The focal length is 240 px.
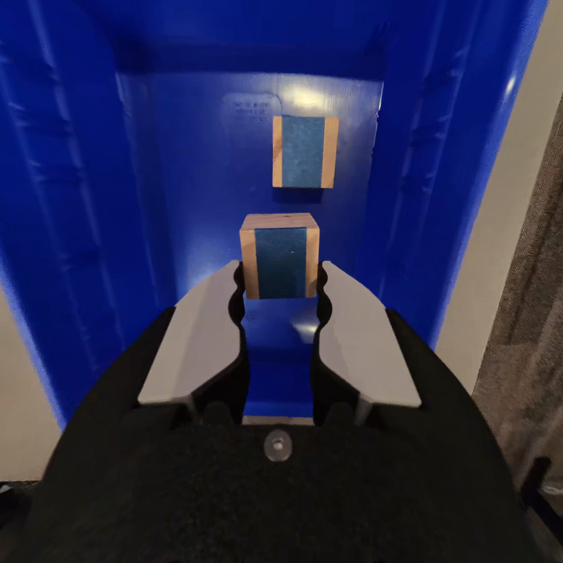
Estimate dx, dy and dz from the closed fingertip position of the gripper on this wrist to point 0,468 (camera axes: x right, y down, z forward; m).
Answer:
(-0.382, 0.264, 0.178)

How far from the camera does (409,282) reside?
5.24 inches

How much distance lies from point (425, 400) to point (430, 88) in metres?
0.143

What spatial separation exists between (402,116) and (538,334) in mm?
1438

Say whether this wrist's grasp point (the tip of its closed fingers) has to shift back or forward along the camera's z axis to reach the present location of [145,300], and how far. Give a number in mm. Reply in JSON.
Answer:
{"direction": "forward", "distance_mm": 62}

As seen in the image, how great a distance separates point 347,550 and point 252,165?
19.8 cm

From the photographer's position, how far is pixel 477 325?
0.232m

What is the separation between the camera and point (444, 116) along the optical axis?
0.352 ft

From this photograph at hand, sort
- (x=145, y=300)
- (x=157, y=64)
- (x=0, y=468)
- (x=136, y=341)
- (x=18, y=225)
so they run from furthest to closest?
1. (x=0, y=468)
2. (x=145, y=300)
3. (x=157, y=64)
4. (x=18, y=225)
5. (x=136, y=341)

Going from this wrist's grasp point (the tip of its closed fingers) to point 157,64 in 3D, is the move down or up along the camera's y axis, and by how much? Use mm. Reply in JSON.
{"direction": "up", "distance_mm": 137}

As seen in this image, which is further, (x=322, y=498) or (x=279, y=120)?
(x=279, y=120)

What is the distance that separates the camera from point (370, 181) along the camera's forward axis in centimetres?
18.1

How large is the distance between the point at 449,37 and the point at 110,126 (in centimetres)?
19.7

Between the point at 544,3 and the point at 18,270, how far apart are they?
0.225 meters

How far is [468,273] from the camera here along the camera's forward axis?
21.3cm

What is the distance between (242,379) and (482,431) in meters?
0.063

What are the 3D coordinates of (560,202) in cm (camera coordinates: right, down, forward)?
(100.7, -28.4, 85.1)

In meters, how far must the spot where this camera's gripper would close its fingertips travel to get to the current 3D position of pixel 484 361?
1.412

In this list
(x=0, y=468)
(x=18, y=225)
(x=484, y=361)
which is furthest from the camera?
(x=484, y=361)

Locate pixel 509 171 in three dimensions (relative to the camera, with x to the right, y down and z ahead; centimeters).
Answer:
(17.6, -8.5, 18.2)

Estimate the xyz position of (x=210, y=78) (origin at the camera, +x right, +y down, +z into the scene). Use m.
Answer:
(-0.049, -0.139, 0.162)

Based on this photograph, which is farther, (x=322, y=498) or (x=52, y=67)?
(x=52, y=67)

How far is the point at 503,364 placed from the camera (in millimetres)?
1112

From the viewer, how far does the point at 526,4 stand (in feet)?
0.248

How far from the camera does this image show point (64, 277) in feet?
0.440

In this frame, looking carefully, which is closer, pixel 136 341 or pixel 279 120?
pixel 136 341

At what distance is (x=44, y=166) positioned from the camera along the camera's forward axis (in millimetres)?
121
